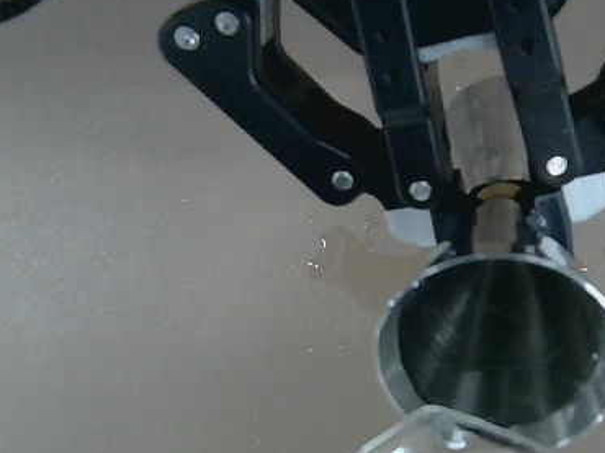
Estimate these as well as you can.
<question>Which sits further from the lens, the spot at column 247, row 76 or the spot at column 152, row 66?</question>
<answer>spot at column 152, row 66</answer>
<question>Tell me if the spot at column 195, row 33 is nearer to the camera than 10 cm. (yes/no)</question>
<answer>no</answer>
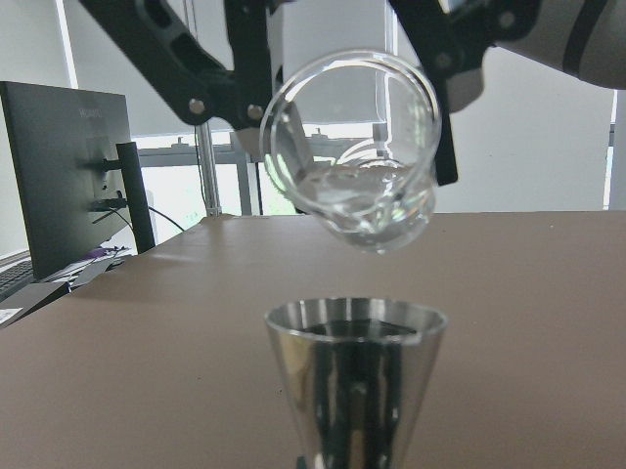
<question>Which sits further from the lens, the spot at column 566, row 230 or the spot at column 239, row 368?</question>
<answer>spot at column 566, row 230</answer>
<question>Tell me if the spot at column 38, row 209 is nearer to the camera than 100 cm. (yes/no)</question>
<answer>yes</answer>
